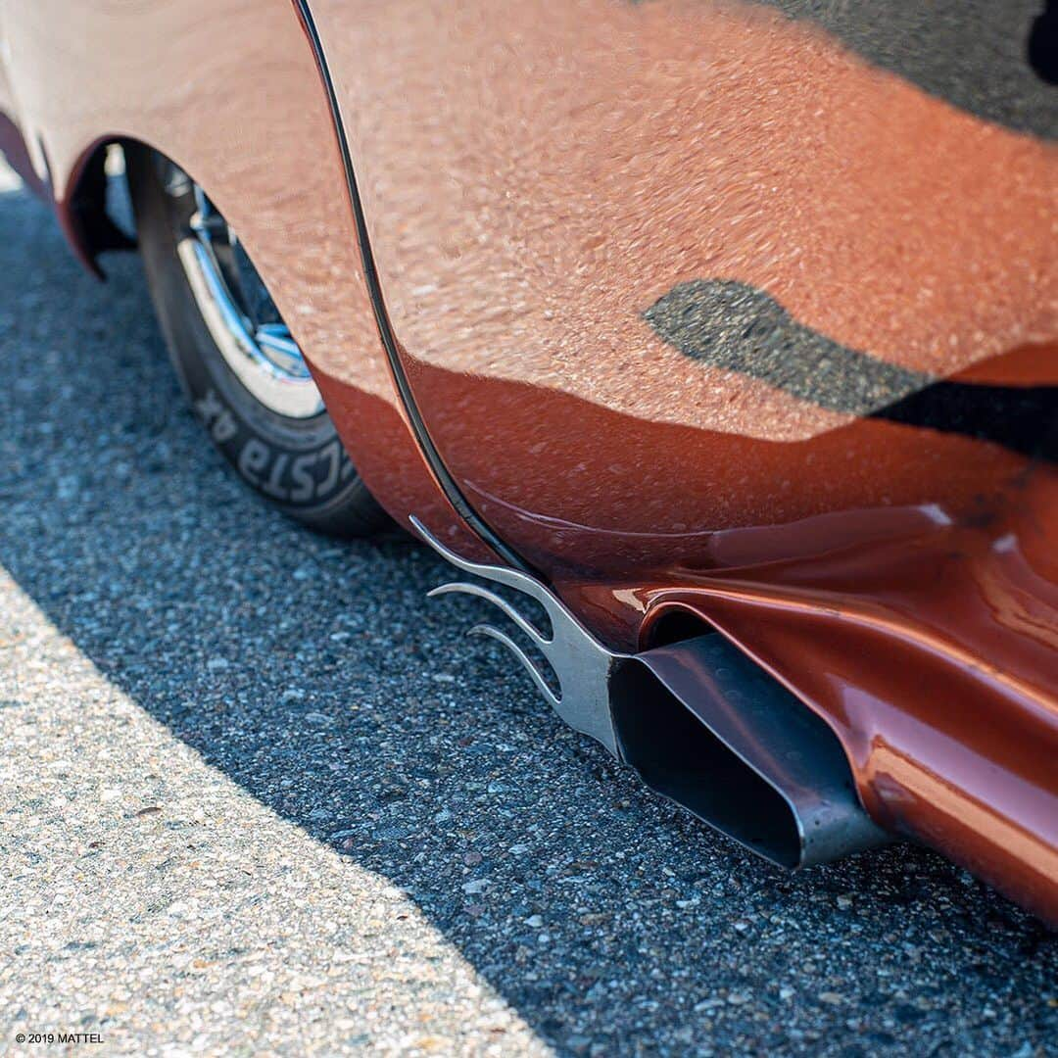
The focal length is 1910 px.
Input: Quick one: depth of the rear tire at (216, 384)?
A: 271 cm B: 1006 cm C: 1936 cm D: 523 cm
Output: A
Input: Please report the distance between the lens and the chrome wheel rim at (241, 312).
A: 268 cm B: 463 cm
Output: A
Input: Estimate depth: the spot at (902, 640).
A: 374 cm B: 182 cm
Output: B
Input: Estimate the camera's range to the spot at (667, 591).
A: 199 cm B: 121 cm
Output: A
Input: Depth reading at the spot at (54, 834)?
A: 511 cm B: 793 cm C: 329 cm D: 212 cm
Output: D
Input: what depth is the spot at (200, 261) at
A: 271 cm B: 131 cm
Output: A
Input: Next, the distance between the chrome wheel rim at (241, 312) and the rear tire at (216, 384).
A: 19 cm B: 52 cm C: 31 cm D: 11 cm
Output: D
